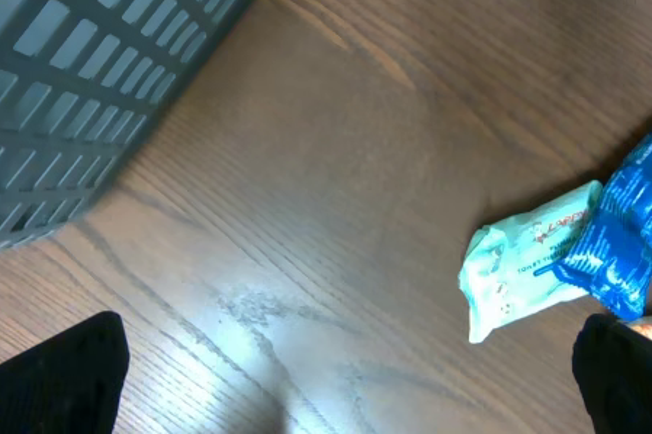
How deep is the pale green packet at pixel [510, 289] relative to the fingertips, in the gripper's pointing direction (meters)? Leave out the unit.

0.187

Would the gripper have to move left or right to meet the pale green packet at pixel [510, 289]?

right

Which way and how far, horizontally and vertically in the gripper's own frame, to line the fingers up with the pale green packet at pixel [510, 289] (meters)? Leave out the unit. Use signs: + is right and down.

0.113, 0.143

